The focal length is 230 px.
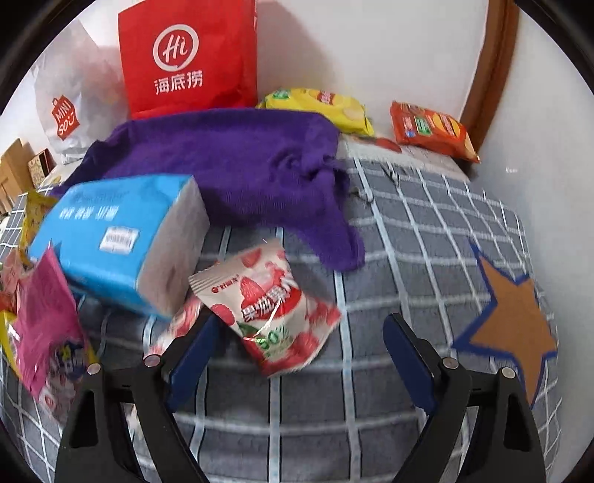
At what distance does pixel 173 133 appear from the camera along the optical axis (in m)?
0.282

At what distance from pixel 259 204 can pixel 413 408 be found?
173 mm

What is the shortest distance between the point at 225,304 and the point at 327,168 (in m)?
0.136

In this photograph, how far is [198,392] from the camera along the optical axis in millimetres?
105

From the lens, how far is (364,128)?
1.020 ft

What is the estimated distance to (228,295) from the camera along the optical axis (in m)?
0.107

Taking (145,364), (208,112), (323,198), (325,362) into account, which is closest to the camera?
(145,364)

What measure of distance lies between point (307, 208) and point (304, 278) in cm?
4.9

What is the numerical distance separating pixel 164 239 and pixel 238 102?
29.2 centimetres

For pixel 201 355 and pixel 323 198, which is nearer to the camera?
pixel 201 355

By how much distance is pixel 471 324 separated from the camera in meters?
0.138

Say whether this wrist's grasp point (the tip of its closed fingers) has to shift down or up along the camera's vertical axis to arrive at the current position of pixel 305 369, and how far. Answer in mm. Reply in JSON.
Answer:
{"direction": "down", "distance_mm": 31}

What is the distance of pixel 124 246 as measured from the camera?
3.71 inches

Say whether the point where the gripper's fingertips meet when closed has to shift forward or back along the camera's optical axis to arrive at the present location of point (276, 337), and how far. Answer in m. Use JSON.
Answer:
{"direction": "back", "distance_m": 0.020}

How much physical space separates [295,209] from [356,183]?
0.323ft

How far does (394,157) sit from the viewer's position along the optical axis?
29.5cm

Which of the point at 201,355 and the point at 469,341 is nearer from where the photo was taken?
the point at 201,355

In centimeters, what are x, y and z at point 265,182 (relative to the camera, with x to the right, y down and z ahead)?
(-3.5, -6.7, 21.1)

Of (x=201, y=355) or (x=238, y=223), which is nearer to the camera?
(x=201, y=355)

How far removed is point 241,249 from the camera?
170 millimetres

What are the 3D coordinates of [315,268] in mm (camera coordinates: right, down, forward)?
(10, 11, 165)

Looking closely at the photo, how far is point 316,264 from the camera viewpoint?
0.548 feet

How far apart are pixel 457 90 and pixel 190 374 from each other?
622 mm

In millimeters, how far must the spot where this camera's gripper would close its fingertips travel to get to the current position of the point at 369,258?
72

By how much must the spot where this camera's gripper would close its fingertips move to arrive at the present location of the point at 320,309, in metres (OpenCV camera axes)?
(0.011, -0.001, 0.012)

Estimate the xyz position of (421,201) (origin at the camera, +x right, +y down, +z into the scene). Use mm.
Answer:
(133, -57, 225)

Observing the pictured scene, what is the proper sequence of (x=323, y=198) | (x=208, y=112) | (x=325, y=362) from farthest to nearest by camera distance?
(x=208, y=112)
(x=323, y=198)
(x=325, y=362)
